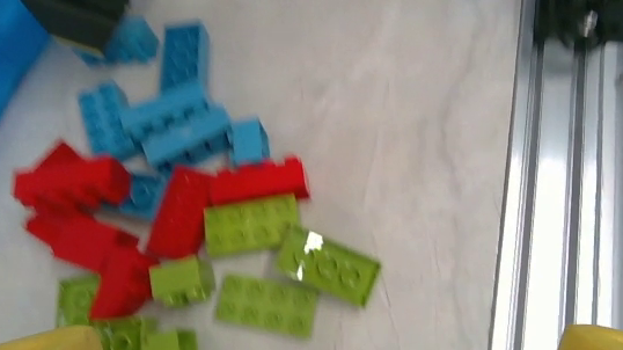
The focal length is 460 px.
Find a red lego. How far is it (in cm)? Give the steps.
Position in the image: (266, 179)
Opposite edges: (211, 184), (304, 177)
Span in pixels = sqrt((304 - 211)**2 + (184 - 177)**2) = 93 px
Real span ~ 6.3 cm
Depth = focal length * real span / span in pixels = 460 * 6.3 / 93 = 31.2 cm
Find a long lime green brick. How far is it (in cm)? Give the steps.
Position in the image: (313, 260)
Opposite edges: (282, 247), (373, 283)
Span in pixels = sqrt((373 - 282)**2 + (283 - 247)**2) = 98 px
Real span ~ 6.3 cm
Depth = focal length * real span / span in pixels = 460 * 6.3 / 98 = 29.6 cm
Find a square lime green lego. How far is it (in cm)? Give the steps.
Position in the image: (251, 225)
Opposite edges: (205, 234), (298, 218)
Span in pixels = sqrt((298 - 205)**2 + (234 - 218)**2) = 94 px
Real span ~ 6.4 cm
Depth = focal length * real span / span in pixels = 460 * 6.4 / 94 = 31.3 cm
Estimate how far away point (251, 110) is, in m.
0.355
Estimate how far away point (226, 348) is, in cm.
29.7
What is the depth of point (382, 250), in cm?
30.8
